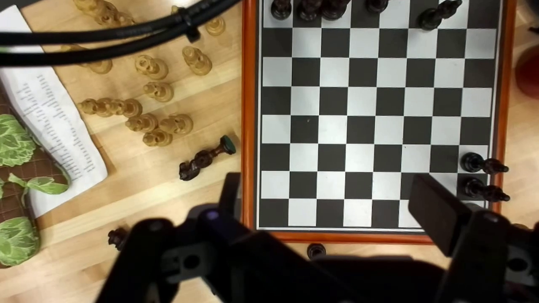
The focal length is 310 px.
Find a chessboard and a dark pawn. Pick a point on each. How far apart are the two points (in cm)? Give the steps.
Chessboard: at (375, 93), depth ≈ 42.8 cm
Dark pawn: at (474, 163), depth ≈ 42.2 cm
Gap in the image plane ≈ 16.5 cm
Depth gap = 42.8 - 42.2 = 0.6 cm
Straight-line distance = √(gap in the image plane² + depth gap²) = √(16.5² + 0.6²) = 16.5 cm
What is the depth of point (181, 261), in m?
0.110
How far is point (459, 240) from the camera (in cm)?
9.4
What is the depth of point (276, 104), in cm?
43.1
